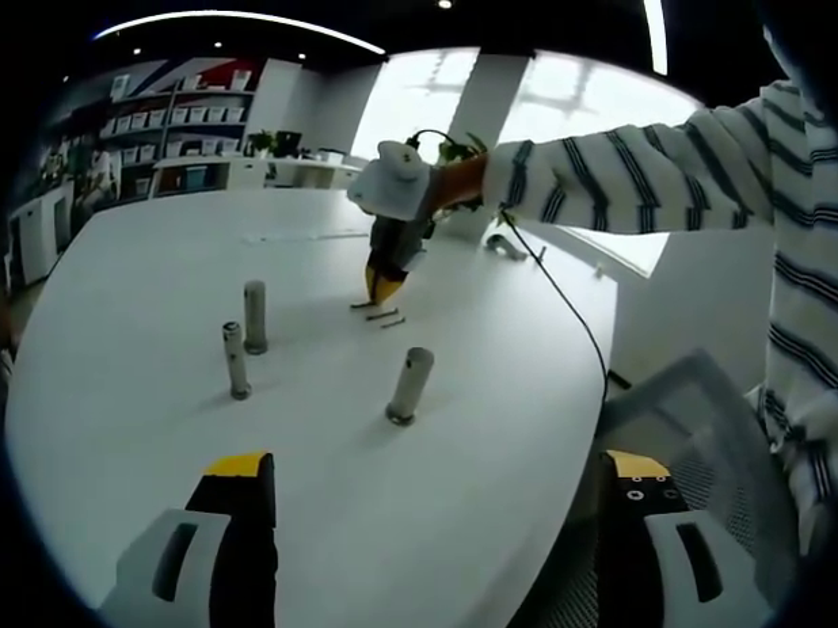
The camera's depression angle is 28 deg.
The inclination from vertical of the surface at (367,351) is 90 deg.
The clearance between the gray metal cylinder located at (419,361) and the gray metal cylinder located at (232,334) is 11.1 cm.
